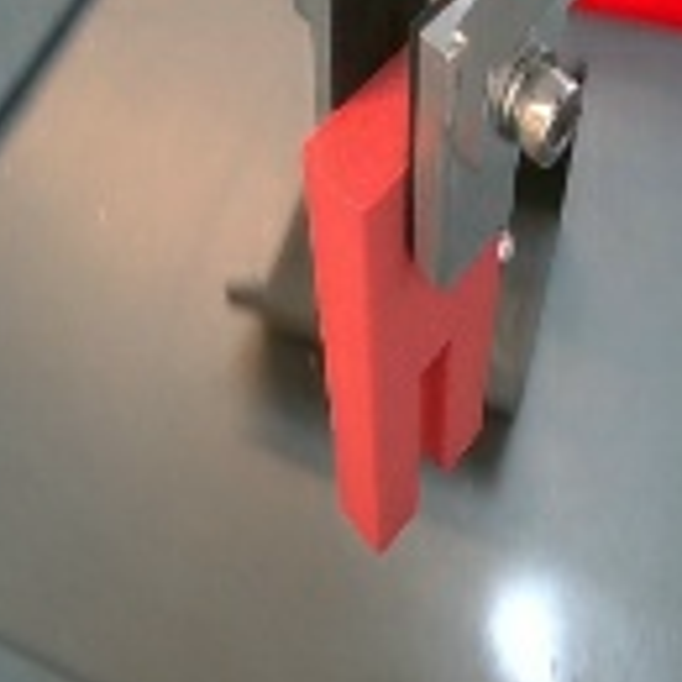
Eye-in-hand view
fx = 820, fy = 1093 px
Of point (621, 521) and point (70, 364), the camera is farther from point (70, 364).
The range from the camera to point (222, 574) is 12.6 inches.
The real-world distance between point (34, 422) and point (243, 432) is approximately 3.6 inches.
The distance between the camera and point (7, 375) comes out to 14.5 inches.
